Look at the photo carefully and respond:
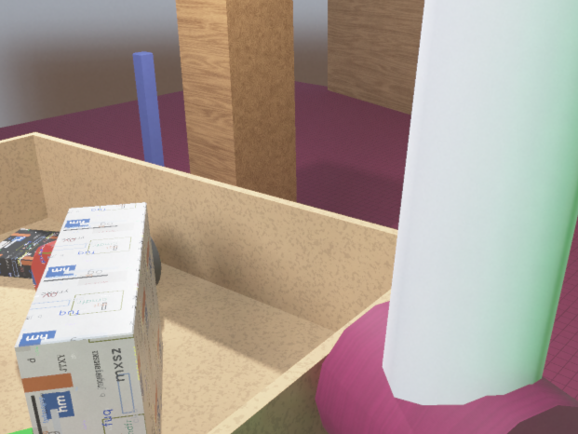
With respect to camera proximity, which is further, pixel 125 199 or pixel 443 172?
pixel 125 199

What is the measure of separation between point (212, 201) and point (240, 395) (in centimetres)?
21.4

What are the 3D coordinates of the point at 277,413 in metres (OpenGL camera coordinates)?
(-0.006, -0.106, -0.347)

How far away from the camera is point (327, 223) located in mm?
572

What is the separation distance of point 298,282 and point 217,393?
5.50 inches

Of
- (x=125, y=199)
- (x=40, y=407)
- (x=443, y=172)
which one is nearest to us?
(x=443, y=172)

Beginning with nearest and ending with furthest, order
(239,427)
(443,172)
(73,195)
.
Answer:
1. (443,172)
2. (239,427)
3. (73,195)

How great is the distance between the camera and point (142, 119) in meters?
2.321

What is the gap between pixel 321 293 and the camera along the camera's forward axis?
1.983 ft

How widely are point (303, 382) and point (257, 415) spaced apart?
0.040 m

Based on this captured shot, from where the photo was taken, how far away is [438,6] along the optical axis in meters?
0.244

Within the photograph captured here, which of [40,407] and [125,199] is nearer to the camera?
[40,407]

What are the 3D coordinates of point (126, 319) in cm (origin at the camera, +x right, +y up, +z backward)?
(-9.3, -5.9, -36.8)

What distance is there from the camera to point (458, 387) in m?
0.279

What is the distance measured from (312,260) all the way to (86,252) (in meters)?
0.221

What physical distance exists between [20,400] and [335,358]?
0.314m

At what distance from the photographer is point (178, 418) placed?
0.502 m

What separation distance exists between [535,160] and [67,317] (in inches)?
10.58

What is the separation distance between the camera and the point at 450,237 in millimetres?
260

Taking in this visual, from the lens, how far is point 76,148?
78.7 centimetres

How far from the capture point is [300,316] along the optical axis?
63.3 cm

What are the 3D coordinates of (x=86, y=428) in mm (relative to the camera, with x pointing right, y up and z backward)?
(-117, -123, -374)
